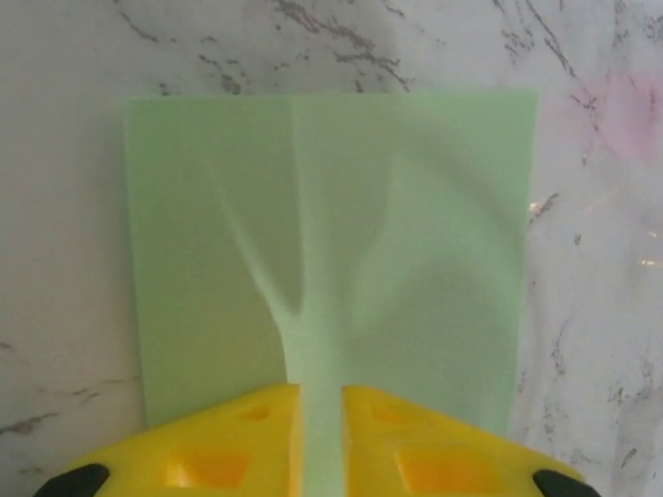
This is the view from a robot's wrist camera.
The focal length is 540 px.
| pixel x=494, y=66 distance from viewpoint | 4.4 inches |
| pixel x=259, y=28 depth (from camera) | 2.9 inches |
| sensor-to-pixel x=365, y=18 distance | 3.4 inches |
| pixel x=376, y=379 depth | 4.2 inches |
